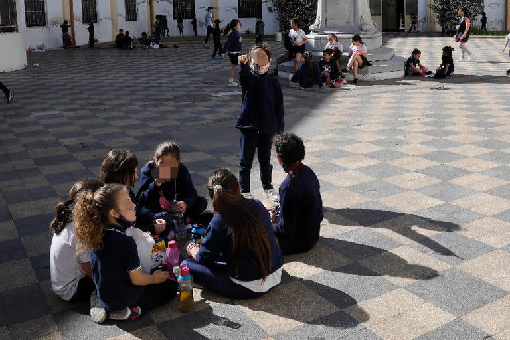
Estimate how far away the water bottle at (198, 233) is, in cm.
533.2
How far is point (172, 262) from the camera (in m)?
4.582
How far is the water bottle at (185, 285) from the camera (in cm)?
421.1
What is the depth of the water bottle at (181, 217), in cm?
549.6
